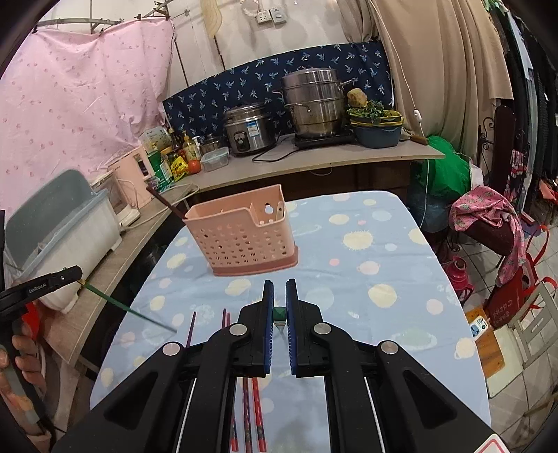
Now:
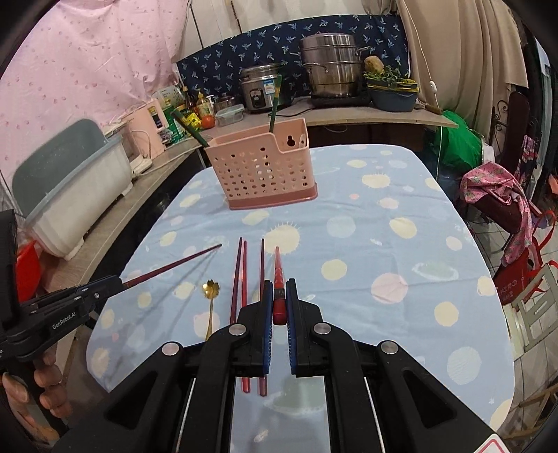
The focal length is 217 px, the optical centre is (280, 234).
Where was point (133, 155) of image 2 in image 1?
[121, 204]
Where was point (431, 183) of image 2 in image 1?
[415, 236]
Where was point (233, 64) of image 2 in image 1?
[217, 104]
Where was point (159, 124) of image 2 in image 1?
[145, 172]
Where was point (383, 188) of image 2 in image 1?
[365, 249]
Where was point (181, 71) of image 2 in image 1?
[168, 111]
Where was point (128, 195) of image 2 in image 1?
[117, 251]
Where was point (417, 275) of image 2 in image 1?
hidden
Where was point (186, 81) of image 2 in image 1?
[172, 121]
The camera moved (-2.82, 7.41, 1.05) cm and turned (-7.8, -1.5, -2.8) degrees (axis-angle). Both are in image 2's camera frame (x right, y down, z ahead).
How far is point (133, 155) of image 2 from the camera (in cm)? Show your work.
Match in image 1: (121, 204)
Lens distortion: too large to triangulate
Depth by eye ≈ 69.0 cm
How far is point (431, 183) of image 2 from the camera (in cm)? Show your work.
Match in image 1: (415, 236)
Lens distortion: too large to triangulate
Depth by eye ≈ 36.9 cm
